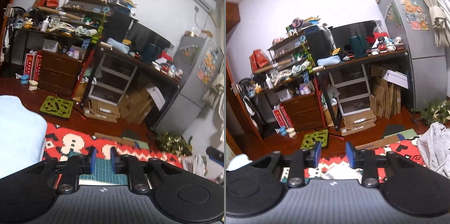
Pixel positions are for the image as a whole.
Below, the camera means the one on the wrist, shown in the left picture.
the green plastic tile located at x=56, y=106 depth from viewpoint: 117.7 cm
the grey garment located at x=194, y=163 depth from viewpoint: 43.9 cm
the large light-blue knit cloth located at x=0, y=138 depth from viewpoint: 17.9 cm
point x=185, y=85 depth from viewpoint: 125.9 cm
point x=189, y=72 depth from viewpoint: 120.9 cm
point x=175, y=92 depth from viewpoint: 134.2 cm
